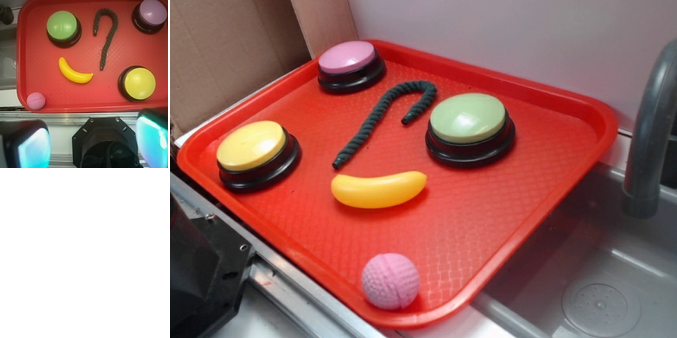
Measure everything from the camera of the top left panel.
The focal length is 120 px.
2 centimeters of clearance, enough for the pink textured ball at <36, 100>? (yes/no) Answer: No.
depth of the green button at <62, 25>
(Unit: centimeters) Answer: 26.6 centimeters.
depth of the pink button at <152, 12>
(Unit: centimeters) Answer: 27.6 centimeters.
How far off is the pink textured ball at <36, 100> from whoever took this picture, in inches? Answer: 10.5 inches.
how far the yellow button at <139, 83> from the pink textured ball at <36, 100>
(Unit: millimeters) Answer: 241 millimeters.
